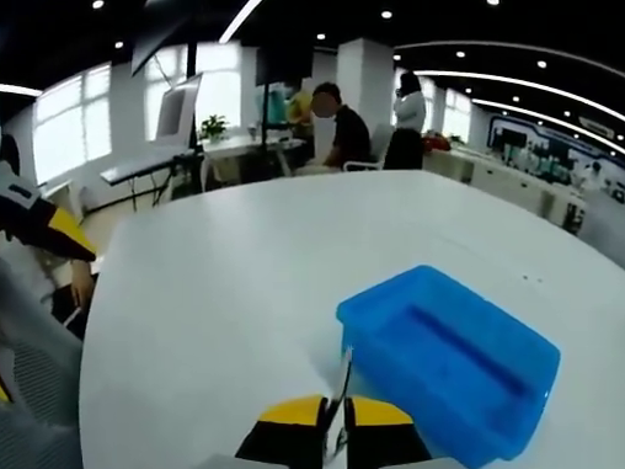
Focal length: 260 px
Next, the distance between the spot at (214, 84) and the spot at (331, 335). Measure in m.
4.499 m
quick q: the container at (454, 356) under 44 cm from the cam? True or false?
True
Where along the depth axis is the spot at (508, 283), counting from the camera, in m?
0.299 m
